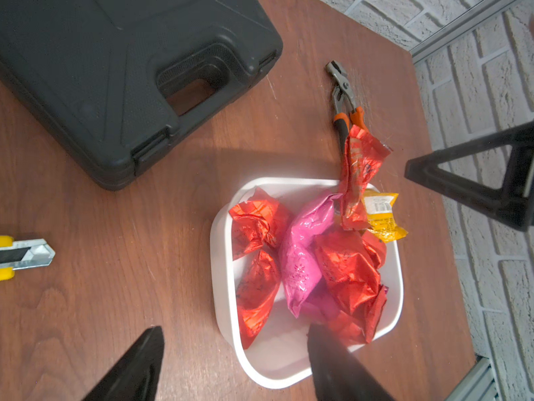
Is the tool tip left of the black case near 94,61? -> No
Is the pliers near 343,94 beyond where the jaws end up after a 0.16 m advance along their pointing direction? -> Yes
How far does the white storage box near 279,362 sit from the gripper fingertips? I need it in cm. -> 14 cm, roughly.
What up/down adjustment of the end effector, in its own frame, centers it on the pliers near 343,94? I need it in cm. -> The up/down move of the end effector in its own frame that lines it up with the pliers near 343,94 is 7 cm up.
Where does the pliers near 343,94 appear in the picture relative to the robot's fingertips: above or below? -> The pliers near 343,94 appears above the robot's fingertips in the picture.
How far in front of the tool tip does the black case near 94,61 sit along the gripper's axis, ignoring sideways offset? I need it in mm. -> Looks like 116 mm.
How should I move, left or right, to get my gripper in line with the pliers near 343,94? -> Confirmed: right.
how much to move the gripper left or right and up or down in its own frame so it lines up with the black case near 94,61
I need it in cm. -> The gripper should go 10 cm to the left and 10 cm up.
